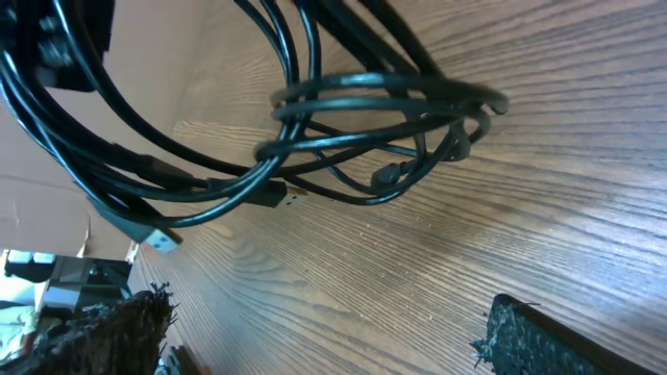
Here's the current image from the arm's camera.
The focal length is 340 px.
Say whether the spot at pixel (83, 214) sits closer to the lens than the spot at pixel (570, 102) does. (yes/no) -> No
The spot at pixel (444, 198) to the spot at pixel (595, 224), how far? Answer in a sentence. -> The 3D distance between the spot at pixel (444, 198) and the spot at pixel (595, 224) comes to 98 millimeters.
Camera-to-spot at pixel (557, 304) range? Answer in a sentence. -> The camera sees the spot at pixel (557, 304) at a depth of 200 millimeters.
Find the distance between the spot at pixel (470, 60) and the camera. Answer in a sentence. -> The camera's distance to the spot at pixel (470, 60) comes out to 280 millimeters.
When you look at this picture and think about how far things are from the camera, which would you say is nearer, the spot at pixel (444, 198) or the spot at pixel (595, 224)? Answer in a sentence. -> Looking at the spot at pixel (444, 198) and the spot at pixel (595, 224), what sits nearer the lens is the spot at pixel (595, 224).
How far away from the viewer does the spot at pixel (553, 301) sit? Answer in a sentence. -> Measured from the camera, the spot at pixel (553, 301) is 201 millimeters away.
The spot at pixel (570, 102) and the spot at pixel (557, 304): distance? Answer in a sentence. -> The distance separating the spot at pixel (570, 102) and the spot at pixel (557, 304) is roughly 129 millimeters.
